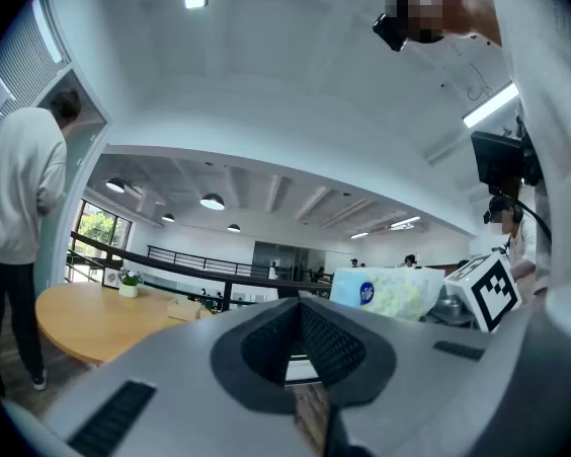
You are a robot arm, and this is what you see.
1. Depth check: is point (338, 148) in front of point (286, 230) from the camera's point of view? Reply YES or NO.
YES.
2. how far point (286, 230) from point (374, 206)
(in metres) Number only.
3.69
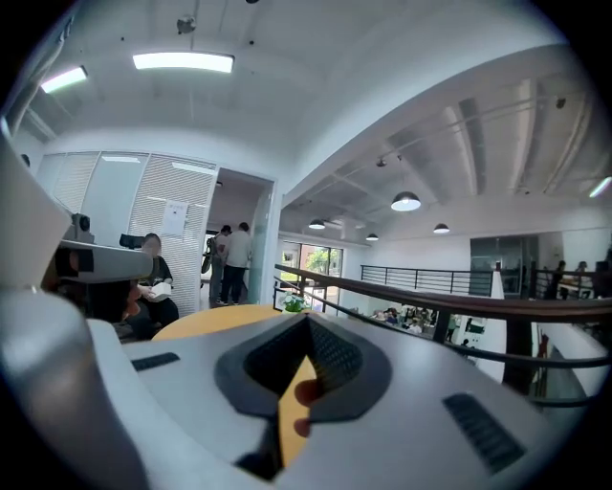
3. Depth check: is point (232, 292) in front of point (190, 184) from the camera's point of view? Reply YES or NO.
NO.
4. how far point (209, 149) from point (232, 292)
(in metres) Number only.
2.64
